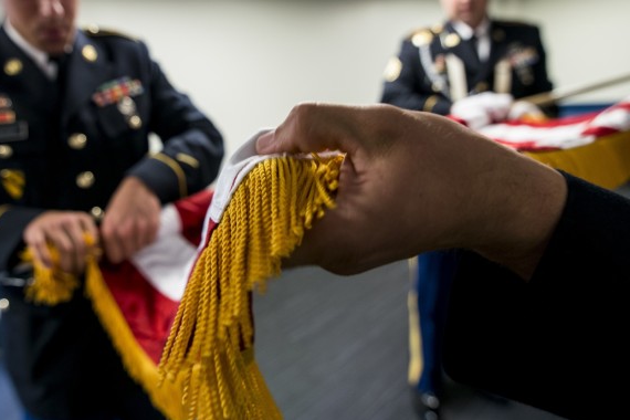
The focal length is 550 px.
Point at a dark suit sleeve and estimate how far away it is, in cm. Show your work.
Location: (178, 143)
Edge pixels: (142, 43), (187, 195)
Apparent span = sqrt((187 - 142)^2 + (195 - 43)^2) = 159 px
Physical span: about 26.5 cm
Depth = focal length * physical span / apparent span = 550 * 26.5 / 159 = 91.7 cm
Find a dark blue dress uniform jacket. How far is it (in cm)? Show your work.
Location: (434, 71)
Edge pixels: (386, 77), (545, 53)
Apparent span = sqrt((545 - 386)^2 + (77 - 53)^2) = 161 px
Physical span: about 41.7 cm
Depth = focal length * physical span / apparent span = 550 * 41.7 / 161 = 142.5 cm
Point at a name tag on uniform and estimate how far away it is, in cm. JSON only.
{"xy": [2, 133], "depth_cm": 83.1}
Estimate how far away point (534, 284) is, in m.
0.501
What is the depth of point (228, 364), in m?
0.484
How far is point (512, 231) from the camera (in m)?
0.490
